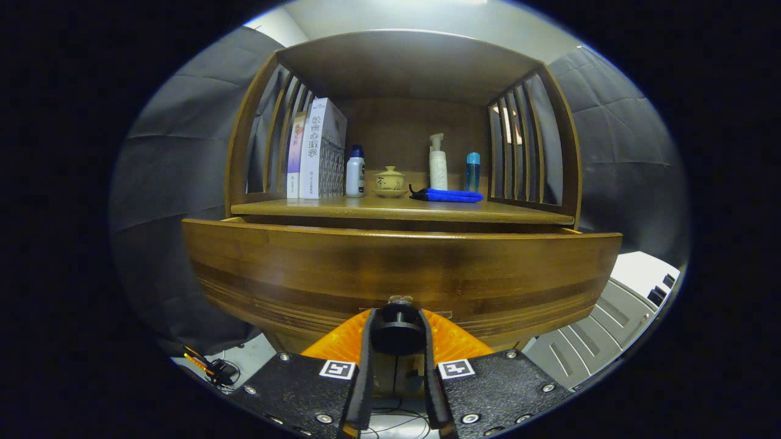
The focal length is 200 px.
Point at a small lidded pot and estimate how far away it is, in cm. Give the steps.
Position in the image: (390, 182)
Opposite edges: (374, 182), (404, 182)
Apparent span = 404 - 374 = 30 px
True span ~ 6.2 cm
Depth = focal length * true span / apparent span = 200 * 6.2 / 30 = 41.3 cm
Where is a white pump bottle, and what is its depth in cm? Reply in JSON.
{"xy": [437, 163], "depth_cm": 43.2}
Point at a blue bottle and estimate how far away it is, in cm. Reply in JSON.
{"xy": [473, 171], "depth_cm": 44.9}
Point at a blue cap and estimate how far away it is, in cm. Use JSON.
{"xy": [357, 151], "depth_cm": 38.1}
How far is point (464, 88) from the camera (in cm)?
37.9
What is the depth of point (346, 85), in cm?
39.0
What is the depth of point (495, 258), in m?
0.129
